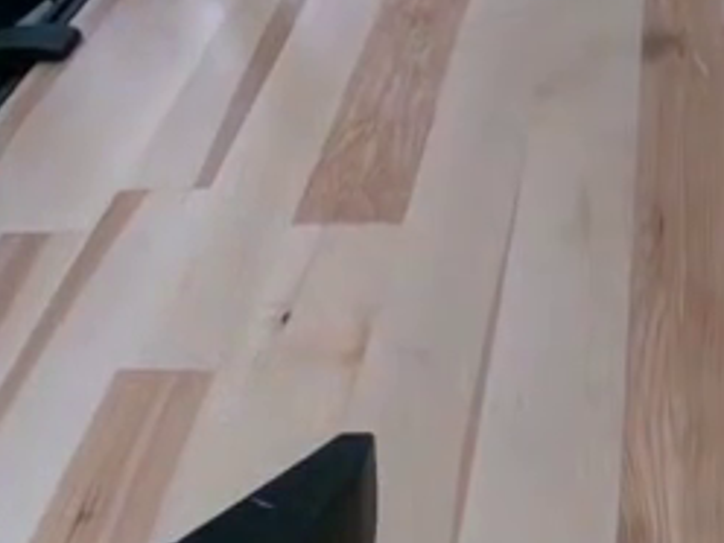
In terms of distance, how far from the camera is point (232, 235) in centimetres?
38.7

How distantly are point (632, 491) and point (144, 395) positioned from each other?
0.550ft

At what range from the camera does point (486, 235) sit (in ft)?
1.15

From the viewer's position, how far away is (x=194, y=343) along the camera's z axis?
347 millimetres

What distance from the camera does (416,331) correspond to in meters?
0.32

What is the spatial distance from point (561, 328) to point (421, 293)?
54 millimetres

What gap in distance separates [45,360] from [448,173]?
0.547 feet

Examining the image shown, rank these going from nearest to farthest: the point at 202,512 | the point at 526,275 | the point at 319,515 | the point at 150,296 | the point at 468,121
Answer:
the point at 319,515 < the point at 202,512 < the point at 526,275 < the point at 150,296 < the point at 468,121

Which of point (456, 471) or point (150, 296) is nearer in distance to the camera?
point (456, 471)

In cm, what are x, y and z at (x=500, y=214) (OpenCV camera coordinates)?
(5.3, -2.1, 35.8)

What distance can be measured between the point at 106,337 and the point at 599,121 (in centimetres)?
21.1

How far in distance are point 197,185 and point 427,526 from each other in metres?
0.21

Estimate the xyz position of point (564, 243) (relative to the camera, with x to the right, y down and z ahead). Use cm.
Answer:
(7.4, -1.0, 33.8)

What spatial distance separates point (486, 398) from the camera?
0.30m

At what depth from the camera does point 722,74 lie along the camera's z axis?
391mm

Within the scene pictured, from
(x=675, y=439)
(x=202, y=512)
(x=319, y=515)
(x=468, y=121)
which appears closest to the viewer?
(x=319, y=515)

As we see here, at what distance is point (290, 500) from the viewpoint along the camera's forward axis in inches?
3.39

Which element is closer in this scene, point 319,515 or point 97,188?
point 319,515

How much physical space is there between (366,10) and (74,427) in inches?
10.65

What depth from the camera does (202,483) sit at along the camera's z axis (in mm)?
300

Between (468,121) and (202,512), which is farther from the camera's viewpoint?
(468,121)

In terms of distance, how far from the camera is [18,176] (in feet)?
1.49

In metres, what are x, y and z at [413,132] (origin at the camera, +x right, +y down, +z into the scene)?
(0.023, -0.059, 0.410)
